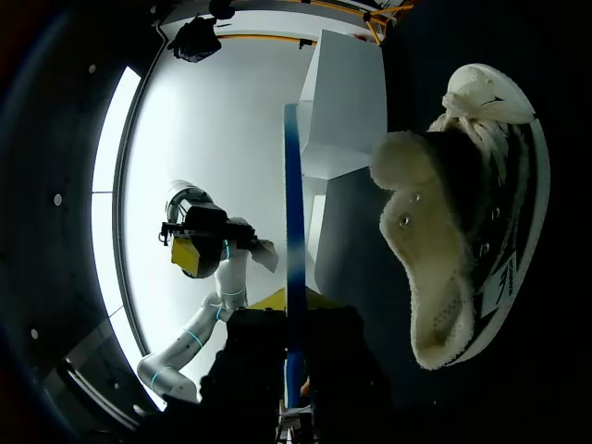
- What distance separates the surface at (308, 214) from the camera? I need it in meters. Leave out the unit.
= 1.60
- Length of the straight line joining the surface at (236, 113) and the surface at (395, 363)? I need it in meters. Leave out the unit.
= 1.73
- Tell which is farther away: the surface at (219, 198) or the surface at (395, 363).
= surface at (219, 198)
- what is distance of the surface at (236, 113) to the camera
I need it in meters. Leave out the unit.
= 1.38
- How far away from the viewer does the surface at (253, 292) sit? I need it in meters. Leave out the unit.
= 1.61
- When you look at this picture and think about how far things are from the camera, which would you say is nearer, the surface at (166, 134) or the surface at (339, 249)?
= surface at (339, 249)
